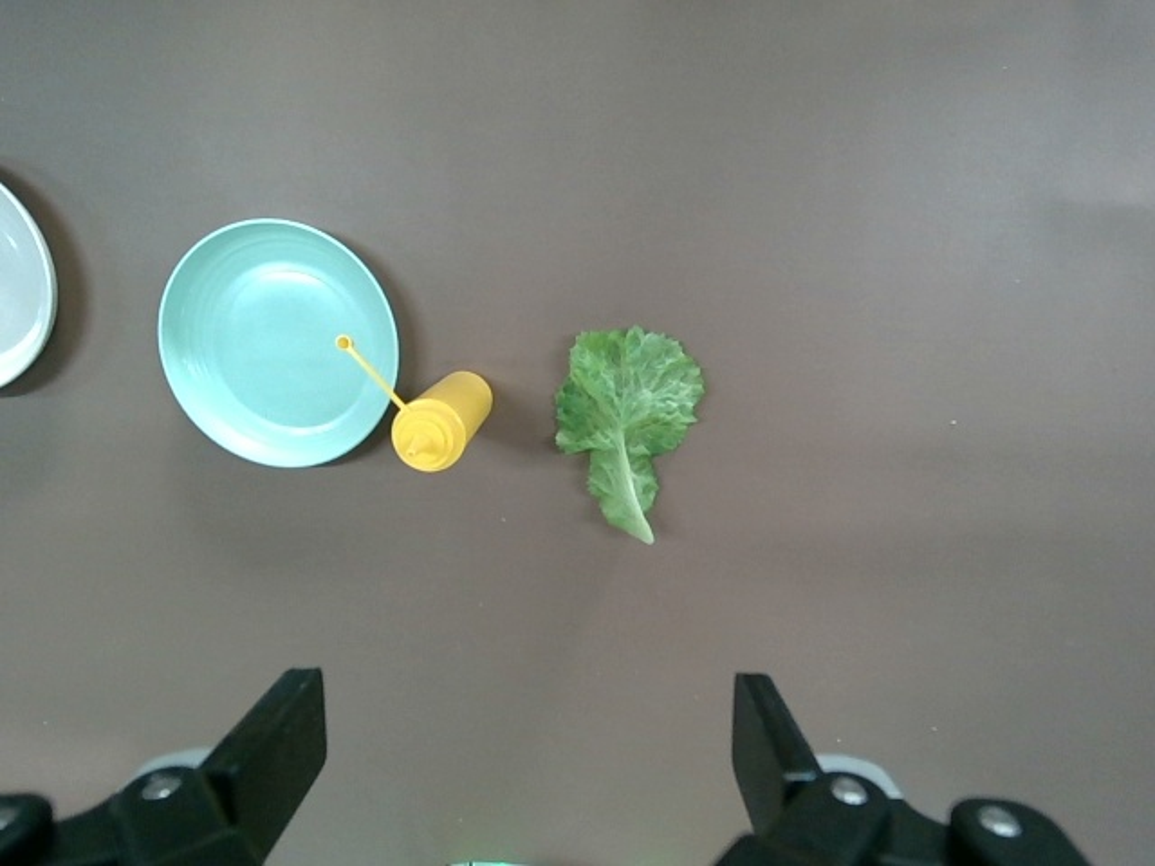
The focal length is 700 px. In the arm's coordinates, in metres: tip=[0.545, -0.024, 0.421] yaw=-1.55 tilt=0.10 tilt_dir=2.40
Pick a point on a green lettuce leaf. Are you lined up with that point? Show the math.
Green lettuce leaf: at (627, 397)
Going straight down, the gripper lands at: (597, 415)
Gap right in the picture ≈ 0.023 m
Gap up in the picture ≈ 0.015 m
Picture right, in the arm's axes = (cos(yaw), sin(yaw)) = (cos(-1.55), sin(-1.55)) = (0.021, -1.000)
Picture up, in the arm's axes = (-sin(yaw), cos(yaw)) = (1.000, 0.021)
Move = gap right * picture right + gap up * picture up = 0.023 * (0.021, -1.000) + 0.015 * (1.000, 0.021) = (0.015, -0.023) m
Target = tip + move = (0.545, -0.024) + (0.015, -0.023) = (0.560, -0.047) m
Length of the move = sqrt(0.015^2 + (-0.023)^2) = 0.027 m
Lined up (within 0.02 m)? 0.027 >= 0.02, so no
